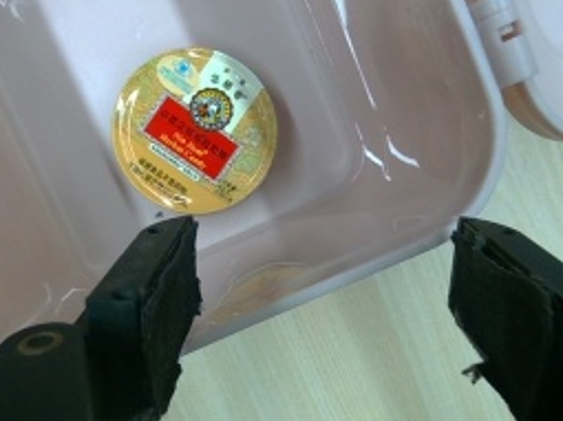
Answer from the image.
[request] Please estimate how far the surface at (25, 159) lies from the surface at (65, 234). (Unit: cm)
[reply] Approximately 3.9 cm
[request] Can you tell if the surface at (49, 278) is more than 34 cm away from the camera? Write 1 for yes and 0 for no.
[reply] 0
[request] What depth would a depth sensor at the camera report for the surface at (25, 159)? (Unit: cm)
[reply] Approximately 22.2 cm
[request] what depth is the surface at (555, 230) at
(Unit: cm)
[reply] Approximately 24.3 cm
